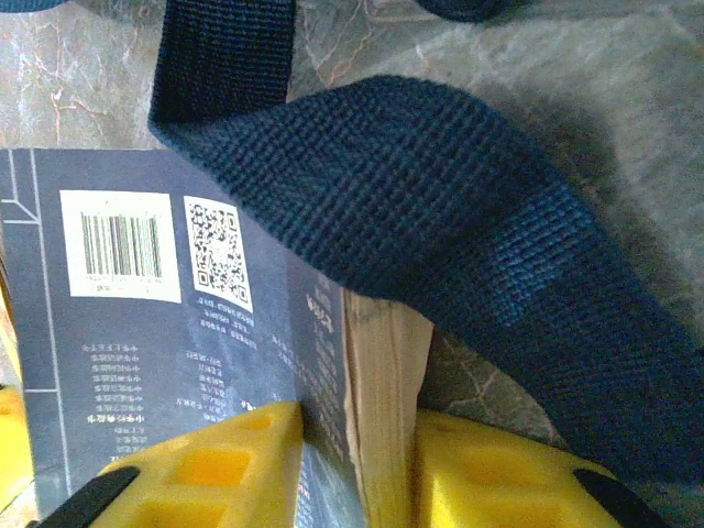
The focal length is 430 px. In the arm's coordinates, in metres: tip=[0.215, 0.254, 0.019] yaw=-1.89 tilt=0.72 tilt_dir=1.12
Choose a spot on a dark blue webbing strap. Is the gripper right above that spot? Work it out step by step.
Dark blue webbing strap: pixel (440, 209)
Going straight down, the gripper lands at: (358, 422)
Error right in the image ≈ 0.019 m
Error up in the image ≈ 0.051 m
Image right, in the arm's axes = (cos(yaw), sin(yaw)) = (cos(-1.89), sin(-1.89)) = (-0.314, -0.949)
Image up, in the arm's axes = (-sin(yaw), cos(yaw)) = (0.949, -0.314)
Move = error right × image right + error up × image up = 0.019 × (-0.314, -0.949) + 0.051 × (0.949, -0.314) = (0.042, -0.034) m
New position = tip + move = (0.215, 0.254) + (0.042, -0.034) = (0.257, 0.220) m
Distance to move = √(0.042² + (-0.034)²) = 0.054 m
Lined up (within 0.02 m)? 0.054 ≥ 0.02, so no
